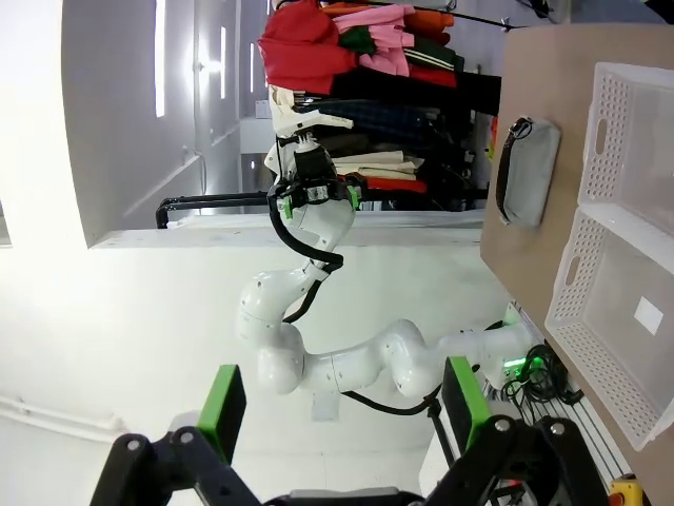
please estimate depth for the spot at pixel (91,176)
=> 1843 millimetres.
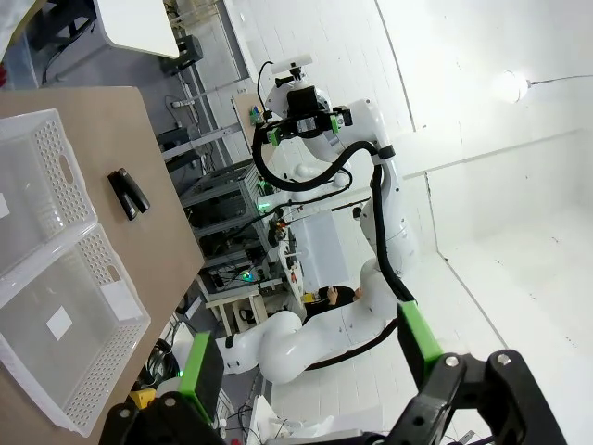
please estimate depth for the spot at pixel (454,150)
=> 3832 millimetres.
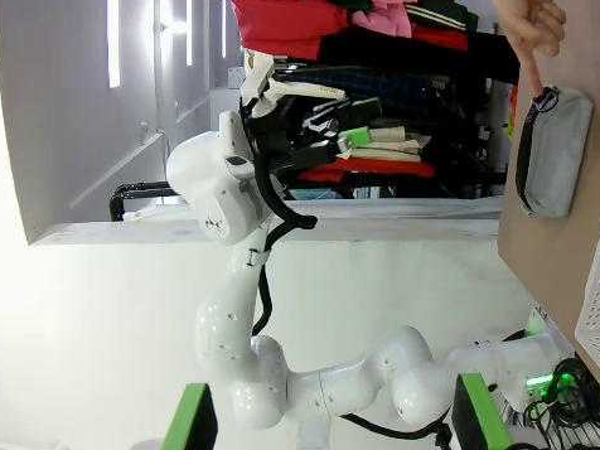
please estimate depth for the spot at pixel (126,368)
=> 2169 millimetres.
